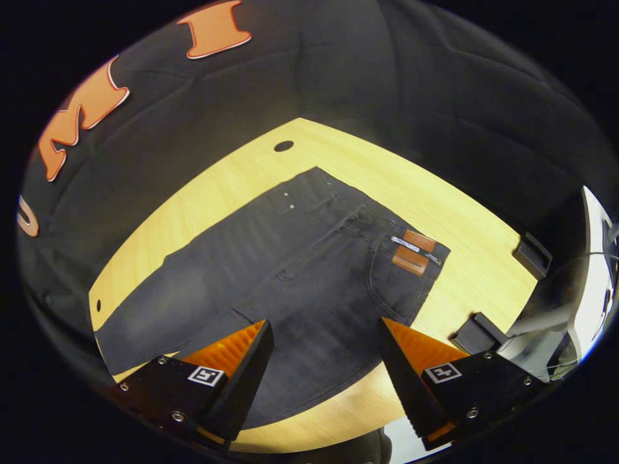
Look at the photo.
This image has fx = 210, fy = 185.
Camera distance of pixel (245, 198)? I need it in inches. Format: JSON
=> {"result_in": 16.0}
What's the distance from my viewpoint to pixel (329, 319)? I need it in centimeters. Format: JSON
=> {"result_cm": 22.0}
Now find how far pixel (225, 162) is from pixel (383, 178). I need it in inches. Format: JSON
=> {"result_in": 16.5}
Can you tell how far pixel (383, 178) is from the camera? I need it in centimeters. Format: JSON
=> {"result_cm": 36.0}
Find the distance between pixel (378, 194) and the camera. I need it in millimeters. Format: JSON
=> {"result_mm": 340}
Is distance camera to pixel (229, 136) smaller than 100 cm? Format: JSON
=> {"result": true}
